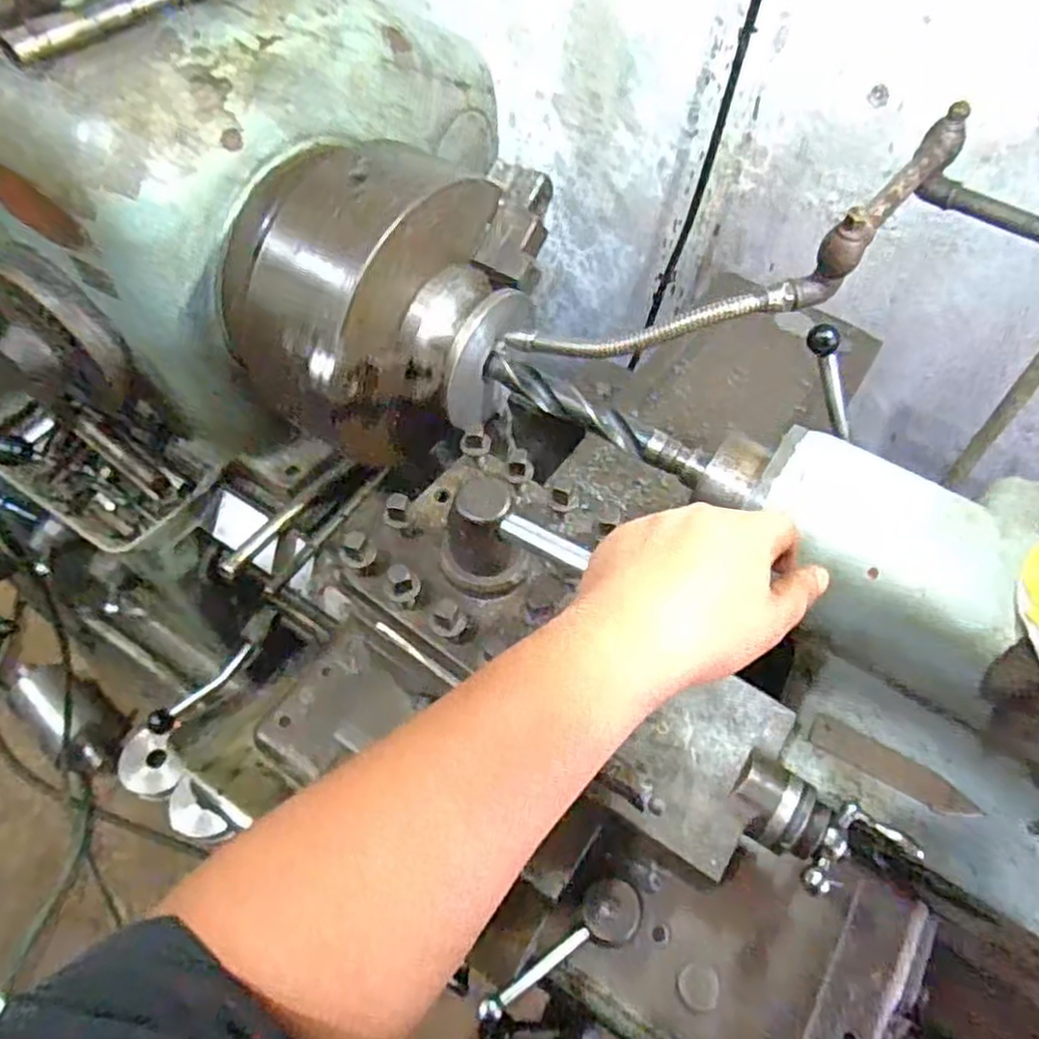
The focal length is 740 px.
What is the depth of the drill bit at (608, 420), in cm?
61.0
